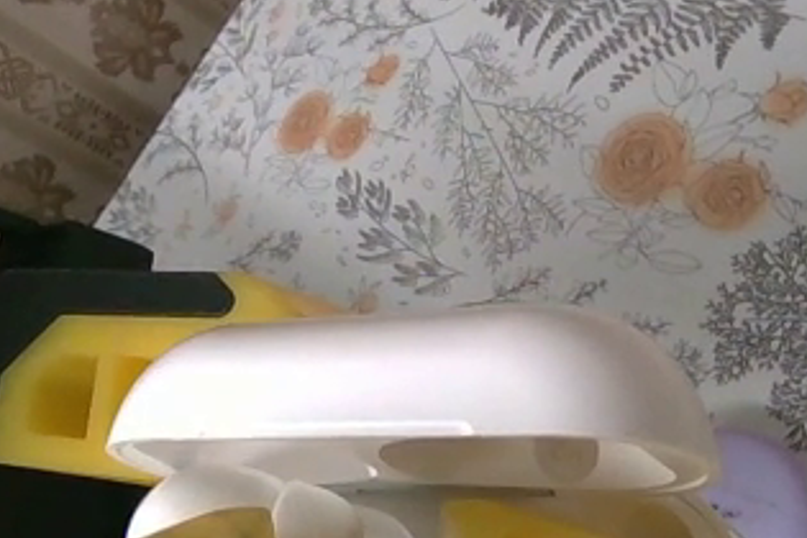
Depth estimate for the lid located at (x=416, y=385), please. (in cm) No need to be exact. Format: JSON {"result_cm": 8}
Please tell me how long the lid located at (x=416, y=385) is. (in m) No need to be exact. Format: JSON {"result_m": 0.05}
